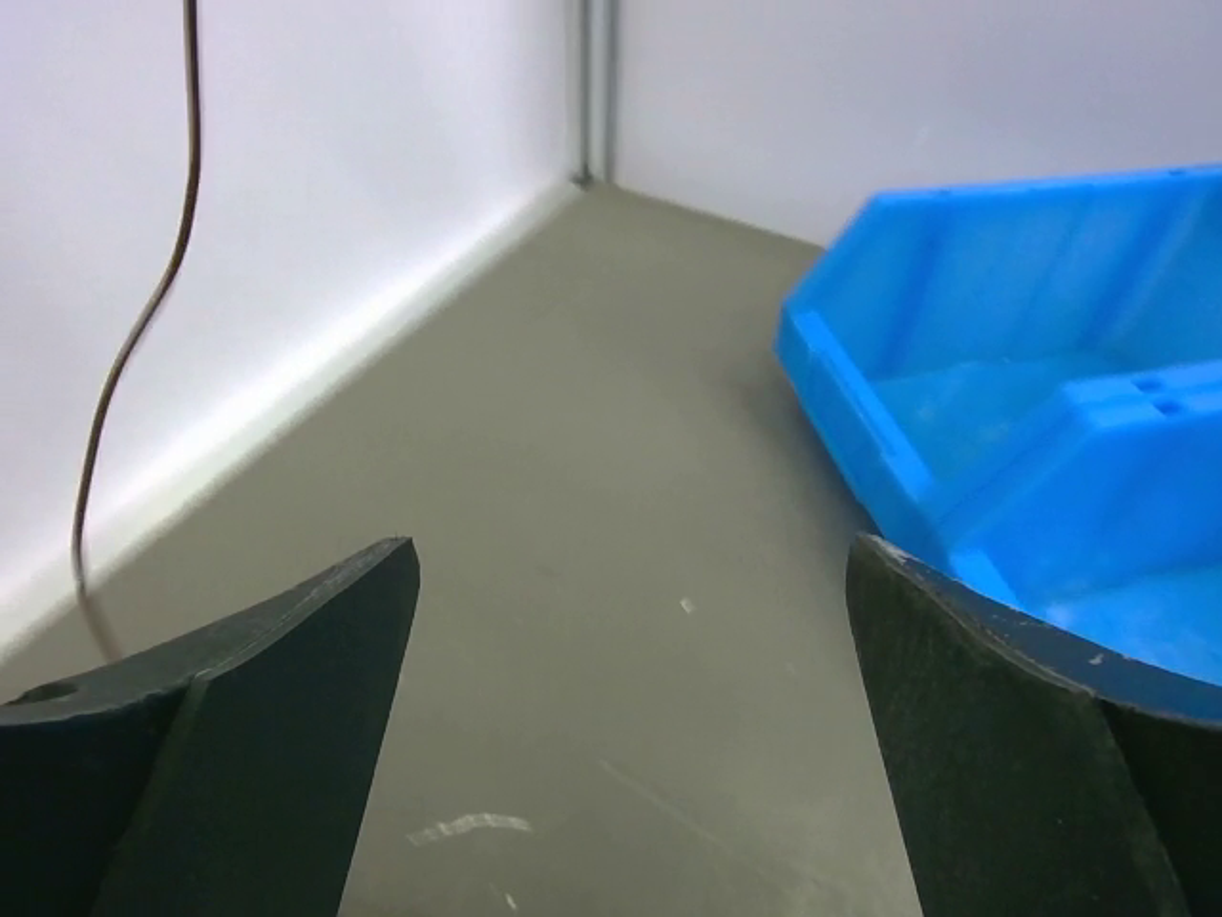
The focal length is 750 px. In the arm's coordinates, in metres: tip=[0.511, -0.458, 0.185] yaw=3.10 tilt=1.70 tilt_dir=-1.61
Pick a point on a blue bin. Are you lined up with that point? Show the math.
Blue bin: pixel (999, 352)
Going straight down, the gripper lands at: (629, 846)
Gap right in the picture ≈ 0.214 m
Gap up in the picture ≈ 0.266 m
Picture right, in the arm's axes = (cos(yaw), sin(yaw)) = (cos(3.10), sin(3.10)) = (-0.999, 0.042)
Picture up, in the arm's axes = (-sin(yaw), cos(yaw)) = (-0.042, -0.999)
Move = gap right × picture right + gap up × picture up = 0.214 × (-0.999, 0.042) + 0.266 × (-0.042, -0.999) = (-0.225, -0.257) m
Goal = tip + move = (0.511, -0.458) + (-0.225, -0.257) = (0.286, -0.715) m
Length of the move = √((-0.225)² + (-0.257)²) = 0.342 m
Lined up (within 0.02 m)? 0.342 ≥ 0.02, so no
